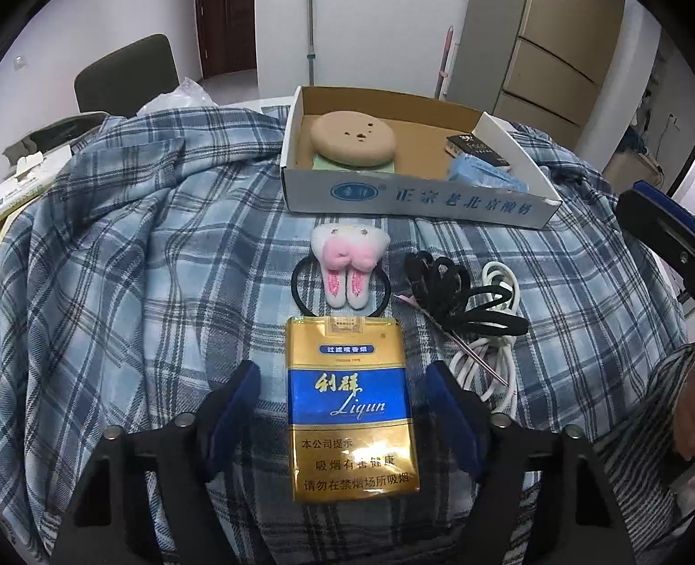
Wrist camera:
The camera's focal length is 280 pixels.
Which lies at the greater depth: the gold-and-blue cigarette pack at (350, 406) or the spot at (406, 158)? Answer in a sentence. For the gold-and-blue cigarette pack at (350, 406) versus the spot at (406, 158), the deeper object is the spot at (406, 158).
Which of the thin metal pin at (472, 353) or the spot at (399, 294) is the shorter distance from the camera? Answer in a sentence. Looking at the thin metal pin at (472, 353) and the spot at (399, 294), what sits nearer the lens is the thin metal pin at (472, 353).
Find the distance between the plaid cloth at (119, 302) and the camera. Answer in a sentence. In this image, the depth of the plaid cloth at (119, 302) is roughly 12.6 cm.
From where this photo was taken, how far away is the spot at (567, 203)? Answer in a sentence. The distance from the camera to the spot at (567, 203) is 26.9 cm.
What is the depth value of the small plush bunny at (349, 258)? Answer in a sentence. The small plush bunny at (349, 258) is at a depth of 15.0 cm.
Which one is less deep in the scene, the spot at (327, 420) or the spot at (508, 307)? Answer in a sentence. Looking at the spot at (327, 420) and the spot at (508, 307), the camera sits closer to the spot at (327, 420).
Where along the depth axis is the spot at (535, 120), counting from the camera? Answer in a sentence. In this image, the depth of the spot at (535, 120) is roughly 79.8 cm.
